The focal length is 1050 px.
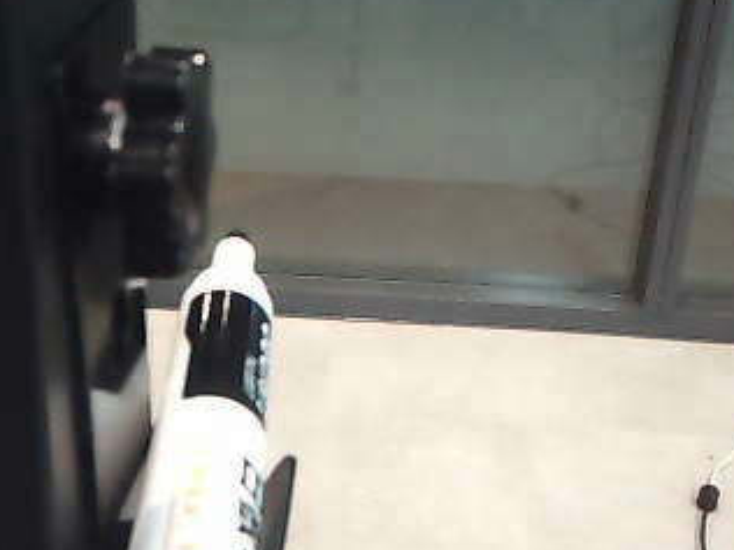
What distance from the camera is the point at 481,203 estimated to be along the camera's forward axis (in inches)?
67.82

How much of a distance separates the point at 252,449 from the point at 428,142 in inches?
60.88

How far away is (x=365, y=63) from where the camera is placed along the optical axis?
1.60 metres

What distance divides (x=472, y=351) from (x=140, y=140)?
1698 millimetres

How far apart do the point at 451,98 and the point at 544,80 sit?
0.464ft

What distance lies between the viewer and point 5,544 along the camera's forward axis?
0.10 meters

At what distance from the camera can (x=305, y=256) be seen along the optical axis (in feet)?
5.71

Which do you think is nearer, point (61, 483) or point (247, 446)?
point (61, 483)

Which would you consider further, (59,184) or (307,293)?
(307,293)

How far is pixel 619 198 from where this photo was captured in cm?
173.8

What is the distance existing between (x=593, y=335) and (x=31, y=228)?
1823 mm

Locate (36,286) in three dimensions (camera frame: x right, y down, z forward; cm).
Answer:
(-3.0, 0.1, 9.3)

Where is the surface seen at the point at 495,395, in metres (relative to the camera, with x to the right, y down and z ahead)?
(0.197, 0.186, 1.668)

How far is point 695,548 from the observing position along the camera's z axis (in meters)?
1.40

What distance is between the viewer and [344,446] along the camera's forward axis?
1.51 metres

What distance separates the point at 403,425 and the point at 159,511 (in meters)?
1.45

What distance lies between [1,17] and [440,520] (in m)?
1.35

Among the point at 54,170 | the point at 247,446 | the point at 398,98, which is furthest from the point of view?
the point at 398,98

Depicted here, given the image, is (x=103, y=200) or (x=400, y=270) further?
(x=400, y=270)

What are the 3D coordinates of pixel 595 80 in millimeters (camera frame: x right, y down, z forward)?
(345, -297, 1643)

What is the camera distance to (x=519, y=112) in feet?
5.44

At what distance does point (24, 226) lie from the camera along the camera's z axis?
0.295ft

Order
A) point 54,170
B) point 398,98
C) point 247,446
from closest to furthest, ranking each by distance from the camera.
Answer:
point 54,170 < point 247,446 < point 398,98
